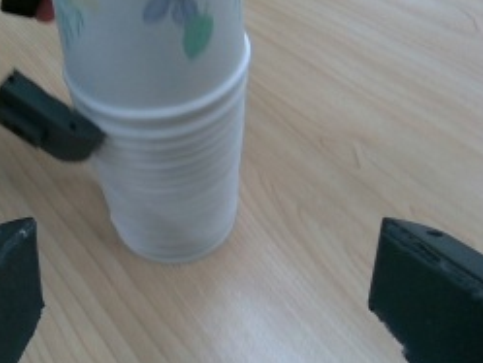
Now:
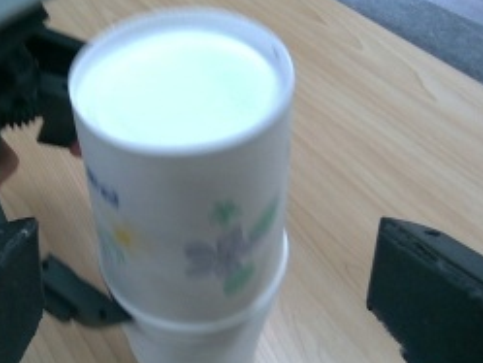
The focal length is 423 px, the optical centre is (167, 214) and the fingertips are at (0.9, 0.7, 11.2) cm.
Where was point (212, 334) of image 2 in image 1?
[182, 135]
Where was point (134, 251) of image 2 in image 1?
out of view
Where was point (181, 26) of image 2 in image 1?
out of view
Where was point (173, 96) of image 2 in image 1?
out of view
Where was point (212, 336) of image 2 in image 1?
[183, 139]
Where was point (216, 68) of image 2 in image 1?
out of view
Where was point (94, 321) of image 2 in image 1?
[66, 138]
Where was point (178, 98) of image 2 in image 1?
out of view
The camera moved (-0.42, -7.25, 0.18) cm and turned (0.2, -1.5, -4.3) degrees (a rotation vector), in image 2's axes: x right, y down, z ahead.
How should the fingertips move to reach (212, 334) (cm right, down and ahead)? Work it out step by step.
Match in image 1: (182, 135)
Lens distortion: small
Corrected for the turn = (182, 135) rotated by (-0.2, 1.5, 4.3) degrees = (199, 138)
Parallax in y = 138 − 334 = -196 px
Pixels from centre = 138 − 214 = -76 px
Depth = (focal length × move down − pixels from centre × move ahead) / parallax = (423 × (-7.25) − (-76) × 0.18) / (-196) = (-3066.75 − (-13.68)) / (-196) = -3053.07 / (-196) = 15.6 cm
Right of the camera = (x − centre x) × depth / focal length = (212 − 167) × 15.6 / 423 = 1.7 cm
Down from the camera = (y − centre y) × depth / focal length = (334 − 214) × 15.6 / 423 = 4.4 cm
From the fingertips = (right, down, depth) − fingertips = (1.7, 4.4, 15.6) − (0.9, 0.7, 11.2) = (0.8, 3.7, 4.4) cm
Between the fingers? no
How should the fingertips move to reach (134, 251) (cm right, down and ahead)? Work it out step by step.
Match in image 1: out of view, so can't triangulate
Estimated depth ≈ 12.7 cm
Right of the camera = (x − centre x) × depth / focal length = (134 − 167) × 12.7 / 423 = -1.0 cm
Down from the camera = (y − centre y) × depth / focal length = (251 − 214) × 12.7 / 423 = 1.1 cm
From the fingertips = (right, down, depth) − fingertips = (-1.0, 1.1, 12.7) − (0.9, 0.7, 11.2) = (-1.9, 0.4, 1.5) cm
Between the fingers? maybe
